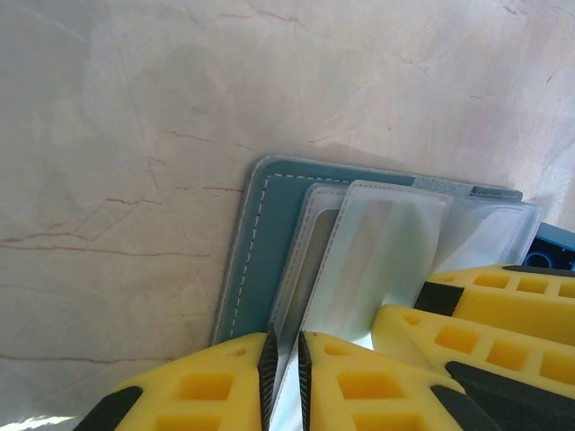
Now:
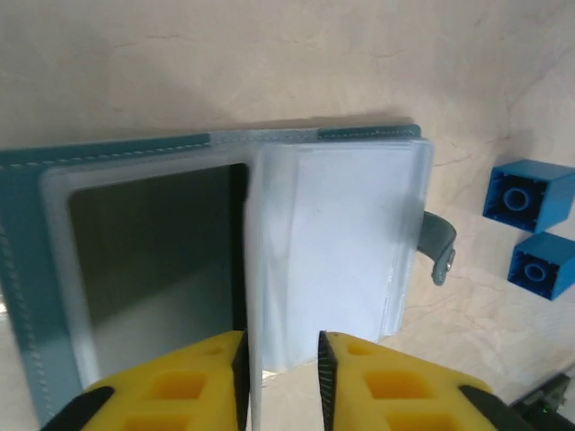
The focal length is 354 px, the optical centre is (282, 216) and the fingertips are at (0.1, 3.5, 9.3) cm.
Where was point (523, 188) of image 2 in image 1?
[545, 252]
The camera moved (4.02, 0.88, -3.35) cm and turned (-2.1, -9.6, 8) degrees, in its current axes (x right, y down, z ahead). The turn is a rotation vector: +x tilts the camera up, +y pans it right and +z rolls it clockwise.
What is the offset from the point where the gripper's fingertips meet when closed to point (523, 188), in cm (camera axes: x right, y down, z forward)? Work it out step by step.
In image 1: (545, 252)
Lens distortion: small
Without the rotation = (545, 252) rotated by (2.1, 9.6, -8) degrees = (653, 196)
Parallax in x = 653 - 523 = 130 px
Pixels from centre = 653 - 282 = 371 px
Depth = (focal length × move right - pixels from centre × move ahead) / parallax = (354 × 4.02 - 371 × (-3.35)) / 130 = (1423.08 - (-1242.85)) / 130 = 2665.93 / 130 = 20.5 cm
Right of the camera ≈ 14.1 cm
Down from the camera ≈ -1.7 cm
Offset = (right, down, depth) - fingertips = (14.1, -1.7, 20.5) - (0.1, 3.5, 9.3) = (14.0, -5.2, 11.2) cm
Is that point where the fingertips would close? no
